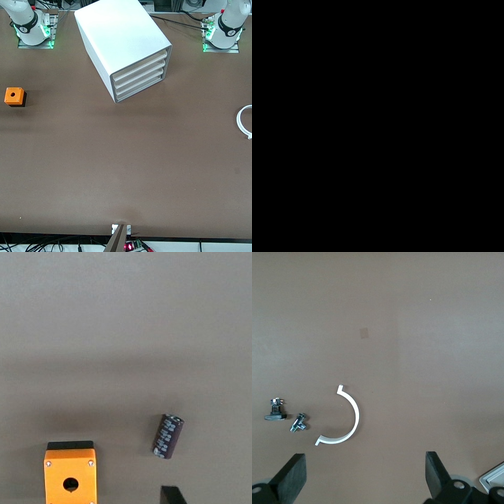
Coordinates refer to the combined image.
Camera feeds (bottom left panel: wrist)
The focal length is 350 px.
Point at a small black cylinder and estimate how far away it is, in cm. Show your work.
Position in the image: (167, 436)
Edge pixels: (159, 456), (174, 416)
Size in the image = √((174 - 159)² + (456 - 416)²) = 43 px
True size ≈ 6.6 cm
Depth = focal length × true size / size in the image = 350 × 6.6 / 43 = 53.7 cm
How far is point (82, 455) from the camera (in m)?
0.493
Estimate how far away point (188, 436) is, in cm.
54.0
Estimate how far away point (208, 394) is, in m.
0.528
